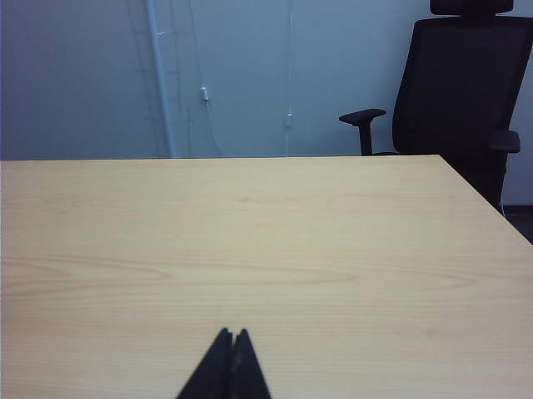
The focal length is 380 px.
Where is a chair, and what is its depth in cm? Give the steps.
Pixel: (462, 92)
Edges: (399, 92), (514, 105)
Span in the image = √((514 - 399)² + (105 - 92)²) = 116 px
Physical span ≈ 43.9 cm
Depth = focal length × physical span / span in the image = 380 × 43.9 / 116 = 143.8 cm
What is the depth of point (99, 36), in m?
1.736
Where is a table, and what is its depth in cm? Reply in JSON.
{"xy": [251, 250], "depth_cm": 44.1}
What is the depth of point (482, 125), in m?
1.410
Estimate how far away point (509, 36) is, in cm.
131.8
